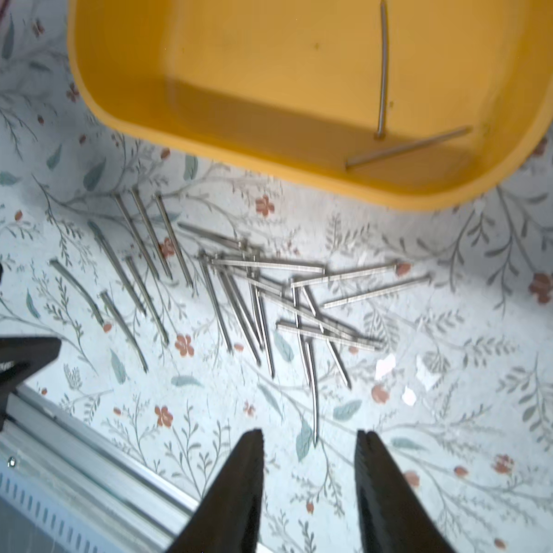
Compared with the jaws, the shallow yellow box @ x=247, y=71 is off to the left.
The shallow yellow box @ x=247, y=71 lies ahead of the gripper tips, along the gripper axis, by 19 cm.
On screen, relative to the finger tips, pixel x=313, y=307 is higher.
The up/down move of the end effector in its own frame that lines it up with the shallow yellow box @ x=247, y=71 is 11 cm up.
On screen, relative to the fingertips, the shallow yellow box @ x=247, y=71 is higher.
